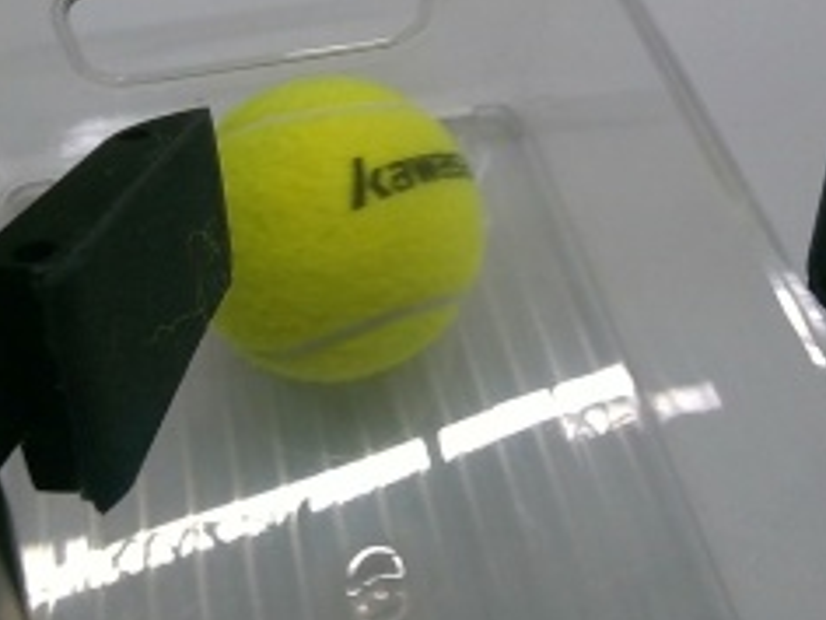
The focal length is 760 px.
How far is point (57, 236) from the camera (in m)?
0.072
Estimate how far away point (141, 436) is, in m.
0.081
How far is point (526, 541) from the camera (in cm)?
17.2
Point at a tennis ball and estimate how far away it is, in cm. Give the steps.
Position in the image: (351, 190)
Edge pixels: (346, 380), (352, 79)
Size in the image = sqrt((352 - 346)^2 + (380 - 79)^2) = 301 px
Physical size: about 6.6 cm
Depth = focal length * physical size / size in the image = 760 * 6.6 / 301 = 16.7 cm
